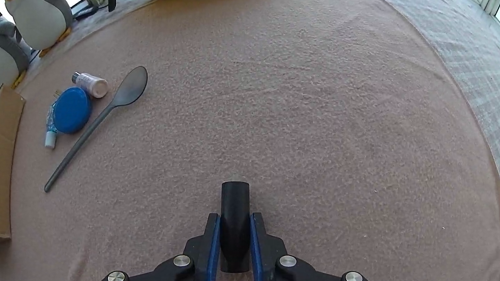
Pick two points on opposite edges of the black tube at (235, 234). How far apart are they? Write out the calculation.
True span: about 5.3 cm
Edges: (235, 180), (235, 273)
Span in the image = 273 - 180 = 93 px
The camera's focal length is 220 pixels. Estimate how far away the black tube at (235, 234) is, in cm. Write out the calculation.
Depth = focal length * true span / span in the image = 220 * 5.3 / 93 = 12.5 cm
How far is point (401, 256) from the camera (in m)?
0.101
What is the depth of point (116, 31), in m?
0.231
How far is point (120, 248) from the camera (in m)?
0.132
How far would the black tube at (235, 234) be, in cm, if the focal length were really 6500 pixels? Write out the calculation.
Depth = focal length * true span / span in the image = 6500 * 5.3 / 93 = 370.4 cm
